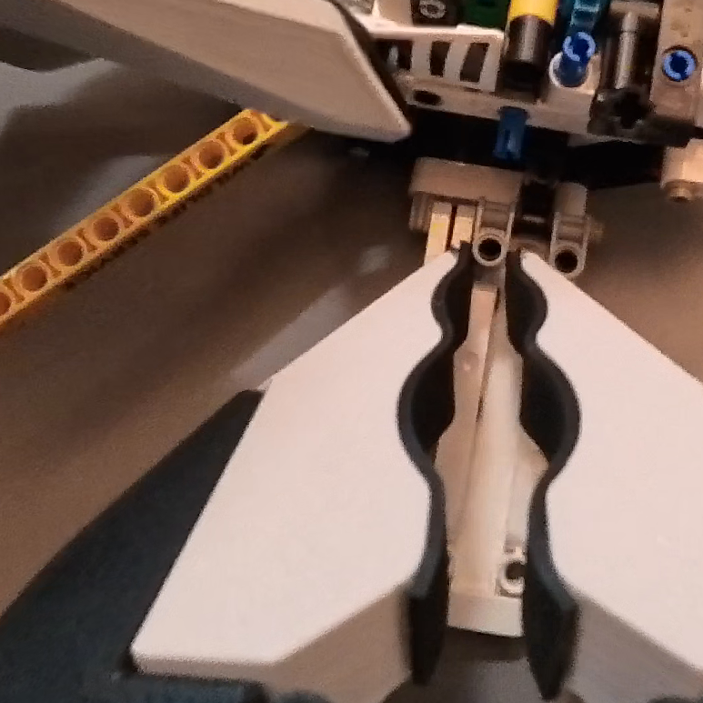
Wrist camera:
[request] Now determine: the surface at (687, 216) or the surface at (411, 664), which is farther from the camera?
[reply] The surface at (687, 216).
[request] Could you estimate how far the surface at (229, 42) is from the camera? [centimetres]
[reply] 10.4cm.
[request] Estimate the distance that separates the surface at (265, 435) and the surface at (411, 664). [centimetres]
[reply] 3.2cm.
